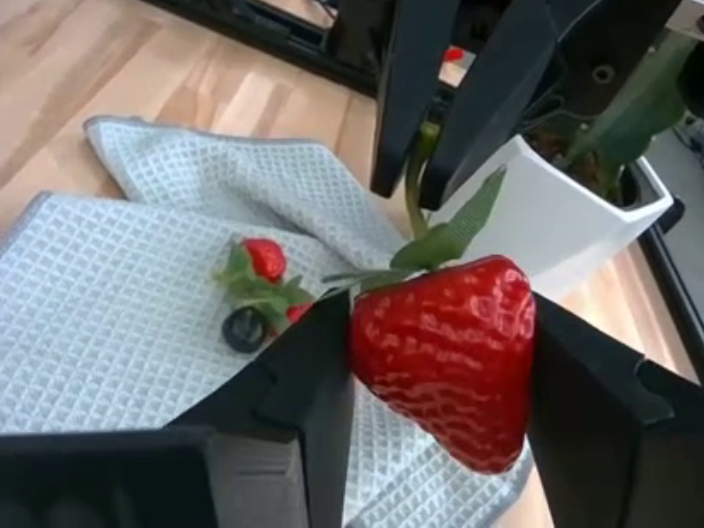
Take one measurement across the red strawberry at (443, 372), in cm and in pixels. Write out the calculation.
Actual size: about 2.9 cm
Edge pixels: (443, 269), (443, 446)
Apparent size = 446 - 269 = 177 px
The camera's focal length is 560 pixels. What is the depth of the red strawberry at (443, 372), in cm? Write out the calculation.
Depth = focal length * actual size / apparent size = 560 * 2.9 / 177 = 9.2 cm
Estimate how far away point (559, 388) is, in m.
0.079
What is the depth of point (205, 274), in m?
0.328
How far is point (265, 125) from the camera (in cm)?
47.4
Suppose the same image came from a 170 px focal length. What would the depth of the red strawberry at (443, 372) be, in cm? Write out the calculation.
Depth = focal length * actual size / apparent size = 170 * 2.9 / 177 = 2.8 cm
